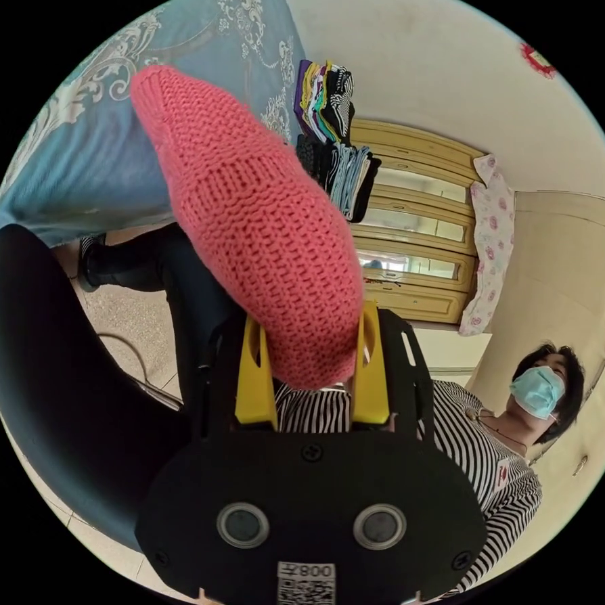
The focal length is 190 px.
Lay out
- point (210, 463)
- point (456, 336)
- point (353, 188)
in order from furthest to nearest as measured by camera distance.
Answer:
1. point (456, 336)
2. point (353, 188)
3. point (210, 463)

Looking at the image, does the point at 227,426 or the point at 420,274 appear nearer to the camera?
the point at 227,426

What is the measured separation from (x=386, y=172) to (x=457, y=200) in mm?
744

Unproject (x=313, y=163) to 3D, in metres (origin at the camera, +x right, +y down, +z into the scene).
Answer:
(0.043, -0.629, 0.732)

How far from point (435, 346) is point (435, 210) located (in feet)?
4.793

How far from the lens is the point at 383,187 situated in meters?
1.374

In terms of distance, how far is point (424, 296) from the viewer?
167.0cm

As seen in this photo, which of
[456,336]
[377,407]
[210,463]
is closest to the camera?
[210,463]

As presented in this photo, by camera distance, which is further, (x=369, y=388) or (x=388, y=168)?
(x=388, y=168)

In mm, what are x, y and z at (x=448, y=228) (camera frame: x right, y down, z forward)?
(1355, -710, 1389)

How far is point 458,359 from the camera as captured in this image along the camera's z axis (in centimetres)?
183.8

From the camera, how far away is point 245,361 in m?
0.081

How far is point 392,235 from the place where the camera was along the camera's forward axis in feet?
5.013

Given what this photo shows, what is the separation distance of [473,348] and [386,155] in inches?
92.07

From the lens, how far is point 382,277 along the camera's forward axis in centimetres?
168.0

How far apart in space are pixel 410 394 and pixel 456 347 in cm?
251.8

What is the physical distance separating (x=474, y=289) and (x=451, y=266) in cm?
36.7

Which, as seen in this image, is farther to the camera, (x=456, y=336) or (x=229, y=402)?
(x=456, y=336)

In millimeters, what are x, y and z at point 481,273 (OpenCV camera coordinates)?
(1651, -291, 1273)

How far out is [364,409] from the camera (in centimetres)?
6.1

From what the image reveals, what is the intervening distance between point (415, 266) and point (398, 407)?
1.886 m

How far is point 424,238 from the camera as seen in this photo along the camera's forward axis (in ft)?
4.830

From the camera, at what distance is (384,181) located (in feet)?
4.474
